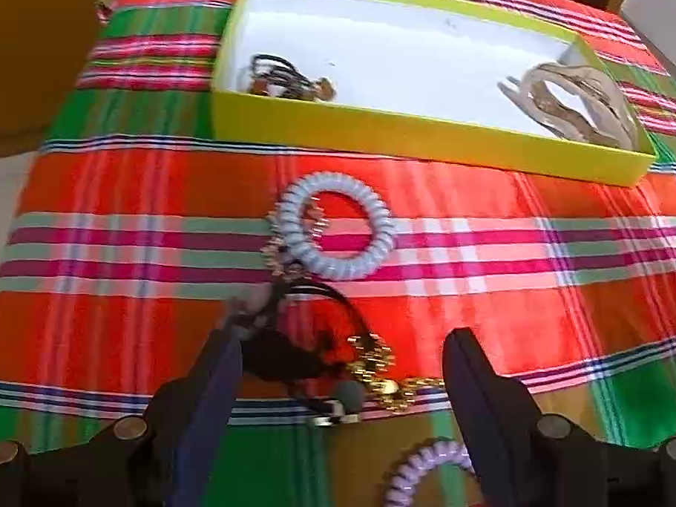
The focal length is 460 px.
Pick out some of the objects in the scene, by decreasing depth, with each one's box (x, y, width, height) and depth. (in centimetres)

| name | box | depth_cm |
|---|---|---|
| brown hair tie | [498, 62, 139, 88] | 25.1 |
| gold bracelet | [347, 333, 97, 79] | 17.8 |

